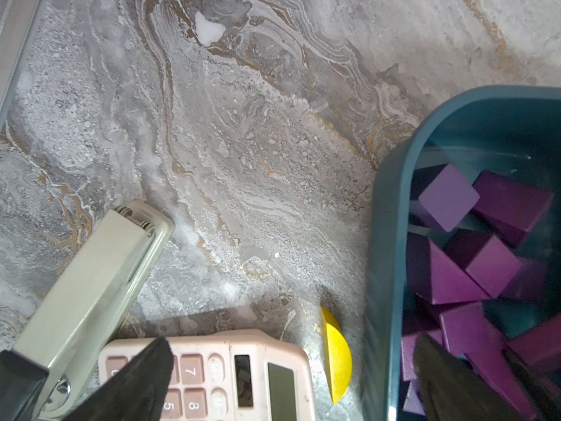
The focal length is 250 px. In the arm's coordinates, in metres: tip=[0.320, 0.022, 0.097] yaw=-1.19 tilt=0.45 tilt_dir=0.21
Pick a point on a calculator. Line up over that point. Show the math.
Calculator: at (213, 373)
Spot straight below the gripper: (283, 278)
Gap right in the picture ≈ -0.045 m
Gap up in the picture ≈ -0.048 m
Picture right, in the arm's axes = (cos(yaw), sin(yaw)) = (cos(-1.19), sin(-1.19)) = (0.372, -0.928)
Picture up, in the arm's axes = (-sin(yaw), cos(yaw)) = (0.928, 0.372)
Move = gap right × picture right + gap up × picture up = -0.045 × (0.372, -0.928) + (-0.048) × (0.928, 0.372) = (-0.061, 0.024) m
New position = tip + move = (0.320, 0.022) + (-0.061, 0.024) = (0.259, 0.046) m
Length of the move = √((-0.061)² + 0.024²) = 0.066 m
Lined up already (within 0.02 m)? 0.066 ≥ 0.02, so no
